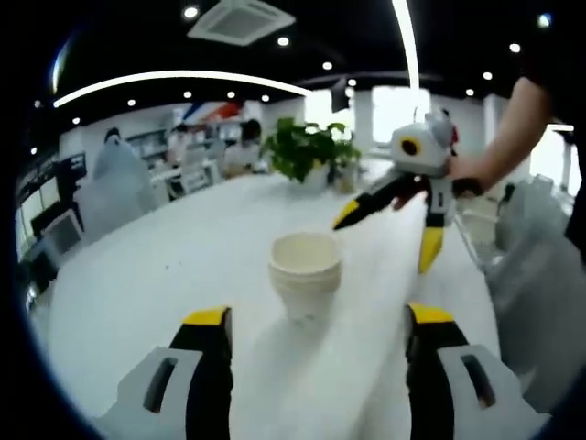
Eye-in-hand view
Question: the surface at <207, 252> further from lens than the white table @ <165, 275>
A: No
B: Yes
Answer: B

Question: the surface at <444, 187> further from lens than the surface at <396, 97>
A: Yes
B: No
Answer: B

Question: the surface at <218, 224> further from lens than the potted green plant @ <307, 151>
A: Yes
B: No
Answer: B

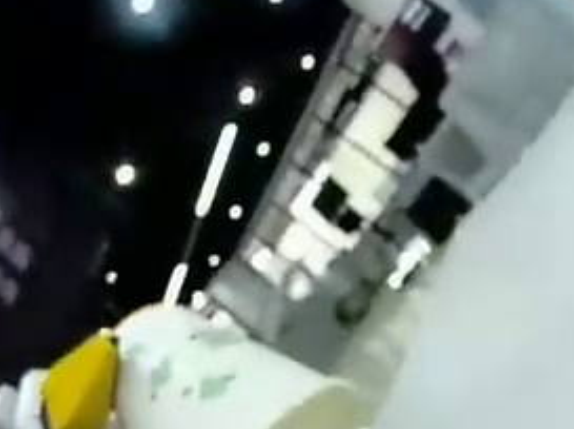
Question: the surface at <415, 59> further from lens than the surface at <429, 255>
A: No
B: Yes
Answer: A

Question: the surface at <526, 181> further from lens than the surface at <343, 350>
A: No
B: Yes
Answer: A

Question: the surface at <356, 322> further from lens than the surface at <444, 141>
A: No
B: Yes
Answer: B

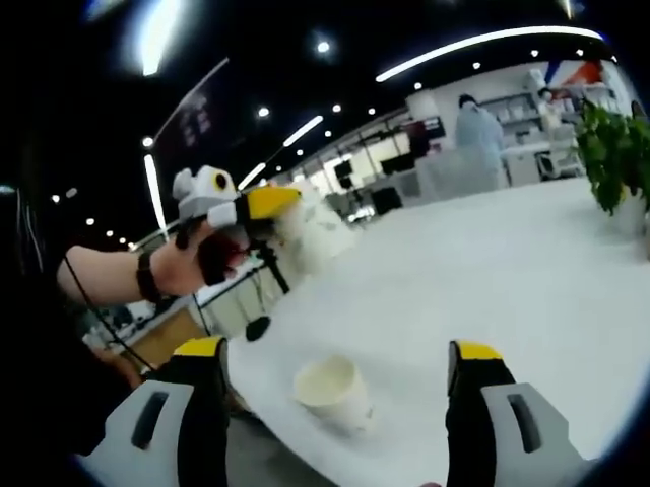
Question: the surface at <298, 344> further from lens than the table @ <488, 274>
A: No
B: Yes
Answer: B

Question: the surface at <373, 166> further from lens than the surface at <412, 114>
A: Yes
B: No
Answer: A

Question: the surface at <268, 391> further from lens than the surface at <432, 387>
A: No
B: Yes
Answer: B

